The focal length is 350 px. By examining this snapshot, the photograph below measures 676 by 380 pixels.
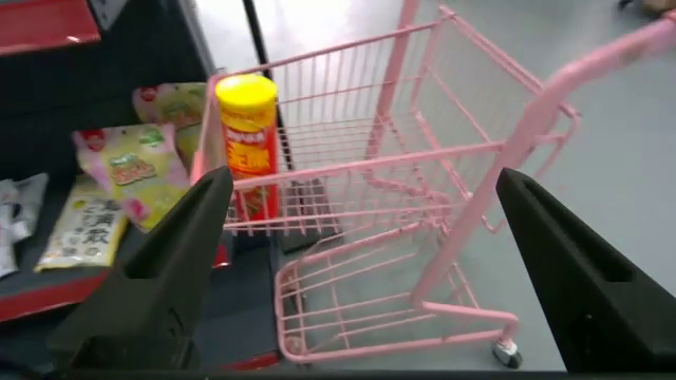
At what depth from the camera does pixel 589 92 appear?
1.801m

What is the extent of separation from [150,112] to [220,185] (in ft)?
2.202

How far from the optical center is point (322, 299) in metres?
1.074

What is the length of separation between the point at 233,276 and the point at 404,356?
546 millimetres

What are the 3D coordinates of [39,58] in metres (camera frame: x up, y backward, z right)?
(0.235, -0.619, -0.530)

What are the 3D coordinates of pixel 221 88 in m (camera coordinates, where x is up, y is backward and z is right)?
(0.115, -0.391, -0.130)

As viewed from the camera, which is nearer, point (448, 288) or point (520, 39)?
point (448, 288)

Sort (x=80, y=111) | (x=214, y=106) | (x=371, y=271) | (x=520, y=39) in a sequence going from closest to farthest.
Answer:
(x=214, y=106) < (x=80, y=111) < (x=371, y=271) < (x=520, y=39)

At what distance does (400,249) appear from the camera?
1.179 m

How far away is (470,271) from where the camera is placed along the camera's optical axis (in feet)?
3.820

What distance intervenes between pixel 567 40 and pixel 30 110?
2803 mm

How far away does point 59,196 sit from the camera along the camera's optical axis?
0.742 meters

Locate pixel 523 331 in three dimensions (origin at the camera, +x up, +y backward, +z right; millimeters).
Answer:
(-424, -1030, 556)

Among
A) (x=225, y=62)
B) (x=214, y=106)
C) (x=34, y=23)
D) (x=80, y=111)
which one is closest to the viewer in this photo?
(x=34, y=23)

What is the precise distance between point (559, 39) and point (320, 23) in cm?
160.5

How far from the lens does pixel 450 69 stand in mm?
2096

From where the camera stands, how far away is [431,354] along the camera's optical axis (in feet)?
3.303

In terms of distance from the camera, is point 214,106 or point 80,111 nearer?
point 214,106

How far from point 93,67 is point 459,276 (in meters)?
1.127

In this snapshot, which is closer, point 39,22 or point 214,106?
point 39,22

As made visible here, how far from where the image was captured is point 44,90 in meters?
0.656

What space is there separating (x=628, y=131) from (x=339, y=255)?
1.477 m

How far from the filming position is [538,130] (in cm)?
38.7
